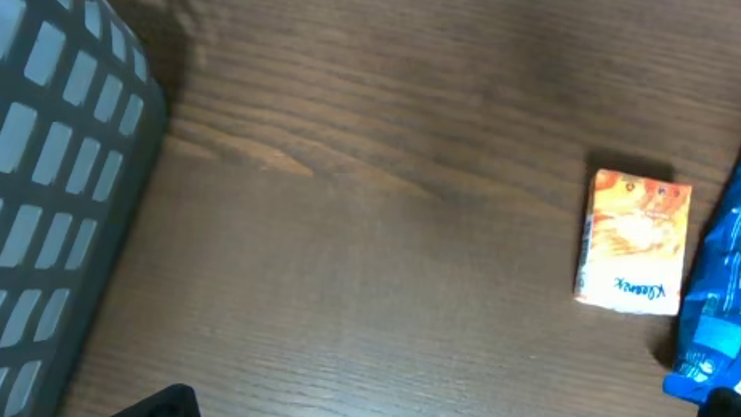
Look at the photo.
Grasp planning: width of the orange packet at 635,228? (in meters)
About 0.053 meters across.
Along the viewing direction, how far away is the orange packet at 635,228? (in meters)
0.286 meters, roughly.
